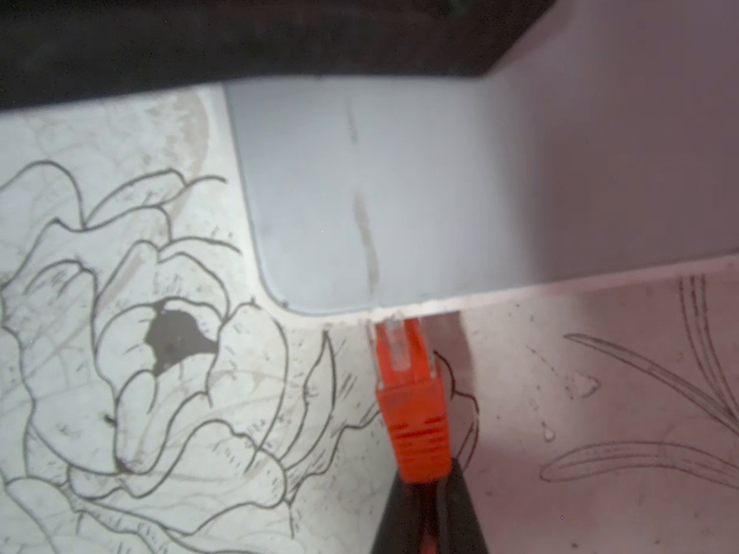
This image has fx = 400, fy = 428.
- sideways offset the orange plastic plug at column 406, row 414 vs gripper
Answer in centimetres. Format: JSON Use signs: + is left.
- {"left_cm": 0.3}
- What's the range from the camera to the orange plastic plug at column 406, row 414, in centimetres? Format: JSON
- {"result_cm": 7.8}
